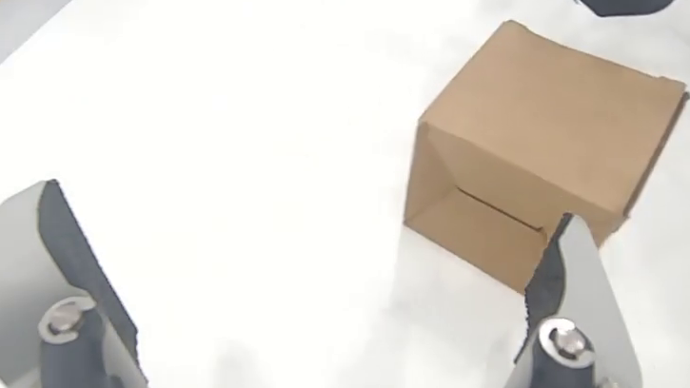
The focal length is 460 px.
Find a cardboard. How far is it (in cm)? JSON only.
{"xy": [542, 132], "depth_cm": 17.5}
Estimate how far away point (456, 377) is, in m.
0.198
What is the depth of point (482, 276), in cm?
22.6
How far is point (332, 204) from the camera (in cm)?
25.6
